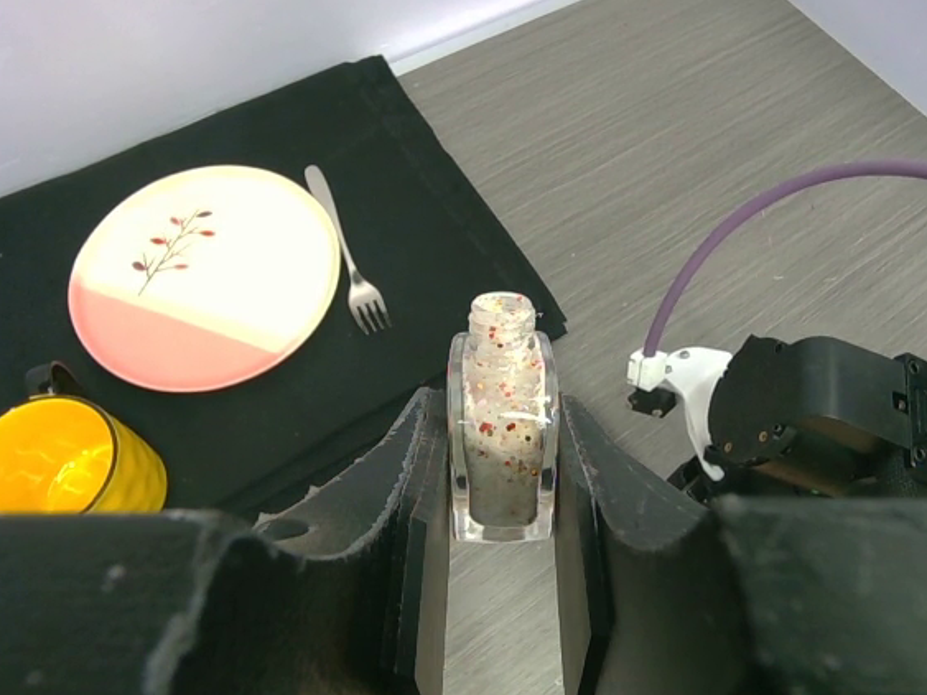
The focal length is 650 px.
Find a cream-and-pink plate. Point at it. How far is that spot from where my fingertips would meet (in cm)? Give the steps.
Where the fingertips would meet: pixel (502, 409), depth ≈ 14.9 cm
Cream-and-pink plate: pixel (204, 272), depth ≈ 52.0 cm
Ahead = object depth − fingertip depth = 52.0 − 14.9 = 37.1 cm
Right of the fingertips ≈ -24.9 cm
Down from the fingertips ≈ -6.4 cm
Total distance = √(ahead² + right² + down²) = √(37.1² + (-24.9)² + (-6.4)²) = 45.1 cm
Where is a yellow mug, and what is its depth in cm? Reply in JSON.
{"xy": [65, 458], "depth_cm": 43.0}
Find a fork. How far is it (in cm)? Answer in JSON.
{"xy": [348, 261], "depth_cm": 53.4}
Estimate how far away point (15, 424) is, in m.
0.389
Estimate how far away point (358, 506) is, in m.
0.085
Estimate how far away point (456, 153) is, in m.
0.605
